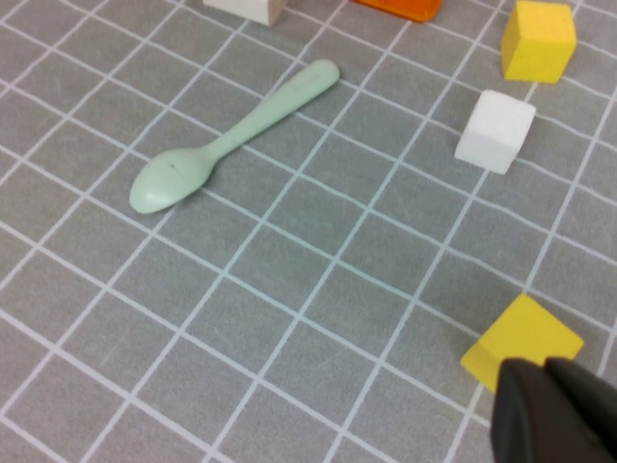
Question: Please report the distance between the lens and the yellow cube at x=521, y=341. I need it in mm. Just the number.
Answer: 265

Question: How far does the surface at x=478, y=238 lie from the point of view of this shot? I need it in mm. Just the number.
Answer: 329

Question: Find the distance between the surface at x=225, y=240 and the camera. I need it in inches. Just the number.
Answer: 12.8

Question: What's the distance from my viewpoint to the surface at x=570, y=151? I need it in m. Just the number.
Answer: 0.358

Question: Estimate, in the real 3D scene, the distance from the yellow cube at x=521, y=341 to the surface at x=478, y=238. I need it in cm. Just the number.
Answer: 7.9

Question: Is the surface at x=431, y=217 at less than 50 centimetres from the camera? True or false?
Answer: True.

